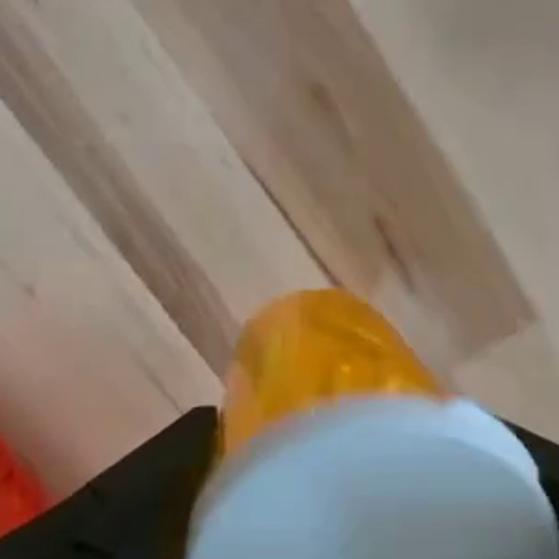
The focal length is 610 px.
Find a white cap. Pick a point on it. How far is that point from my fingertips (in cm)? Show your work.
Where the fingertips would meet: pixel (347, 430), depth ≈ 10.9 cm
White cap: pixel (376, 537), depth ≈ 6.8 cm
Ahead = object depth - fingertip depth = 6.8 - 10.9 = -4.1 cm
Right of the fingertips ≈ -0.1 cm
Down from the fingertips ≈ 0.5 cm
Total distance = √(ahead² + right² + down²) = √((-4.1)² + (-0.1)² + 0.5²) = 4.1 cm
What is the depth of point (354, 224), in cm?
16.2
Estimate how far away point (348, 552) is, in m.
0.068
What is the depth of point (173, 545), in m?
0.075
